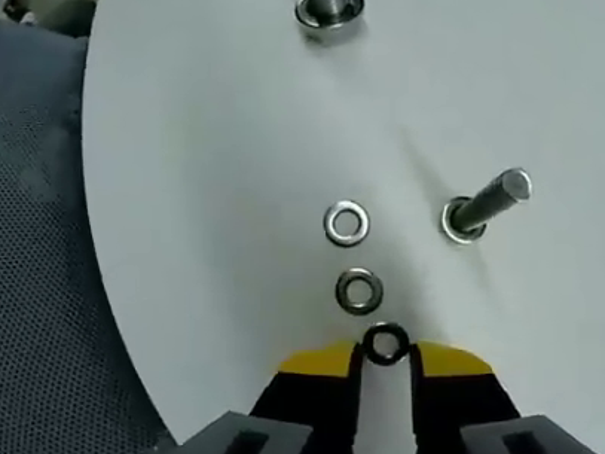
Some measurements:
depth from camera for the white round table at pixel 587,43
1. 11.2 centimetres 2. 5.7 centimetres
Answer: 1.
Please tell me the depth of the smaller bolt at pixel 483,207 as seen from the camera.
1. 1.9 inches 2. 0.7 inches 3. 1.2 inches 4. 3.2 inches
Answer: 4.
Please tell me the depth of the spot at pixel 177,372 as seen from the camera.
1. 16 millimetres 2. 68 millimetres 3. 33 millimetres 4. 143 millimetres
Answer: 4.
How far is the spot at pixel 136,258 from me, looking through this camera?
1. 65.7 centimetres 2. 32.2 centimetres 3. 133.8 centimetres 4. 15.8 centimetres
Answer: 4.
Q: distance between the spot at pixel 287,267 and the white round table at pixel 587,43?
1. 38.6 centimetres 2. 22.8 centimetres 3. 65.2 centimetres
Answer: 2.
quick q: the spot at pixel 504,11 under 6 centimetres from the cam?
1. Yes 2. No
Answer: 2.
